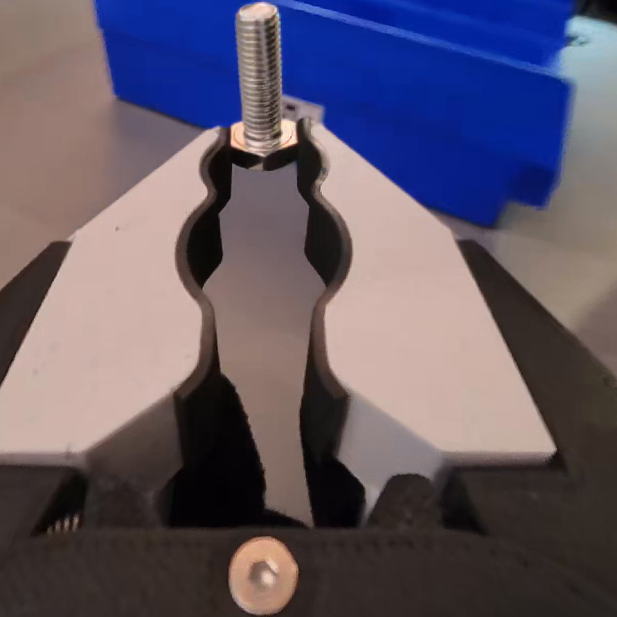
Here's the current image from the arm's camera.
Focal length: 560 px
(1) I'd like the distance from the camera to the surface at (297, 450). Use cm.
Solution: 22.5 centimetres.
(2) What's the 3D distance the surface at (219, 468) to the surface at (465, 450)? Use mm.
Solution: 159 millimetres.
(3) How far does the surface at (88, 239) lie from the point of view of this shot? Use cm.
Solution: 9.1 centimetres.
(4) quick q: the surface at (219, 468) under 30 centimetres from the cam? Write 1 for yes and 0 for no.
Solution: 1
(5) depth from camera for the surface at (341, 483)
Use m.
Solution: 0.220 metres.
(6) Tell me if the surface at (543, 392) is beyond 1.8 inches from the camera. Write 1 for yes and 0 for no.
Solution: 1
